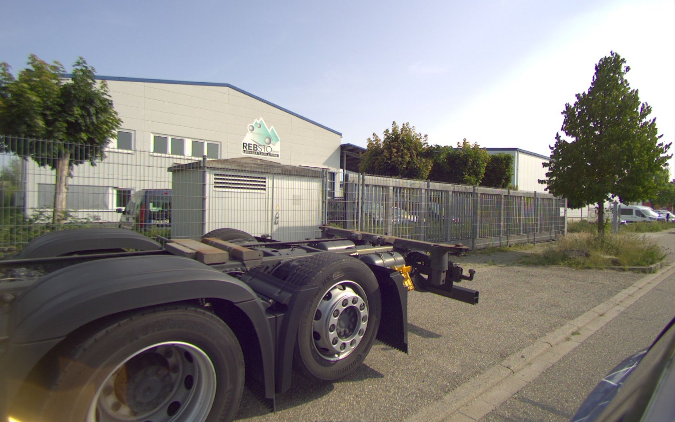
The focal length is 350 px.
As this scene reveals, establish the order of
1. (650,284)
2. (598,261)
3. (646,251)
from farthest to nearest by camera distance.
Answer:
(646,251) > (598,261) > (650,284)

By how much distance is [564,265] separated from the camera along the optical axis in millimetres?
8900

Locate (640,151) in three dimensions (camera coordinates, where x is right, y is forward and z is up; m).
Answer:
(8.38, 9.50, 1.46)

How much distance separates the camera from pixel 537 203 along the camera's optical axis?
567 inches

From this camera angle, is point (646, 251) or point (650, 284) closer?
point (650, 284)

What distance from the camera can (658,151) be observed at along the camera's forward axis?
9.59 m

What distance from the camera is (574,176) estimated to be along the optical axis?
11024 mm

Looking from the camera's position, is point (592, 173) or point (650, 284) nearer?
point (650, 284)

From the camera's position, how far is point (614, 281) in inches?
288

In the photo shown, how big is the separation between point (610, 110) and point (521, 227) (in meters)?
5.17

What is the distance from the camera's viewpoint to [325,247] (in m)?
4.13

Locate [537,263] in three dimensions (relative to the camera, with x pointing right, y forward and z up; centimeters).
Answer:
(531, 908, -142)

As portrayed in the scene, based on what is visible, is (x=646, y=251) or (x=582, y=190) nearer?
(x=646, y=251)

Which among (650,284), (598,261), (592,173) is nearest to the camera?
(650,284)

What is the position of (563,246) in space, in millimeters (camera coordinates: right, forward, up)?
(7015, 10637, -1167)

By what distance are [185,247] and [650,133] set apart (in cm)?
1243

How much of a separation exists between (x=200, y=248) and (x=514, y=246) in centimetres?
1215

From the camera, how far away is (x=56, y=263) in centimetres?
270

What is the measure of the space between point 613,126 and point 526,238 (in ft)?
16.8

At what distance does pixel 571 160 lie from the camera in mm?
10801

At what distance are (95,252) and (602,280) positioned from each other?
29.3 ft

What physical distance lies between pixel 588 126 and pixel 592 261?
4.23 metres

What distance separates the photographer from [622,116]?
396 inches
